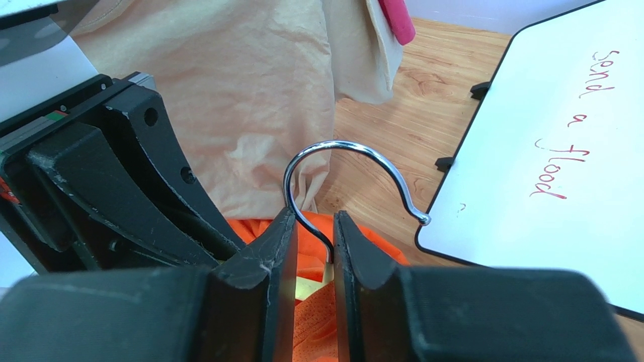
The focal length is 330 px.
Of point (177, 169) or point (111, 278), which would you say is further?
point (177, 169)

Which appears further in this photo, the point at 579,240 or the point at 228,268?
the point at 579,240

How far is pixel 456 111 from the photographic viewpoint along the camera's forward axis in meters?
0.55

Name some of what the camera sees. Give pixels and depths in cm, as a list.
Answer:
- whiteboard (521, 113): 43.9 cm

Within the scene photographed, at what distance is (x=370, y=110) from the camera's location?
2.001 ft

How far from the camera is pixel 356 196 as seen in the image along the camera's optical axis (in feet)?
1.78

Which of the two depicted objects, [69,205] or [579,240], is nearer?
[69,205]

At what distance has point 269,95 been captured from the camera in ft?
1.18

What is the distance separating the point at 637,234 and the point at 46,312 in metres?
0.38

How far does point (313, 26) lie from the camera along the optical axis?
297 millimetres

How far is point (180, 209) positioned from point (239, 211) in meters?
0.31

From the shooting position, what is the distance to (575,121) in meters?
0.37

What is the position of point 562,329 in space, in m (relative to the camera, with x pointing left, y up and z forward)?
(-0.023, -0.014, 0.030)

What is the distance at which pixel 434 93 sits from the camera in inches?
22.84

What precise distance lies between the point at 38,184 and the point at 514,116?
50.5 cm

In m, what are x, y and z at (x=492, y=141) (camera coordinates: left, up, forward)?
(-0.244, 0.054, 0.450)

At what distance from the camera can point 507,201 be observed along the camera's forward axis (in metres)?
0.38

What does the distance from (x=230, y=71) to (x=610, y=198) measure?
0.38 meters
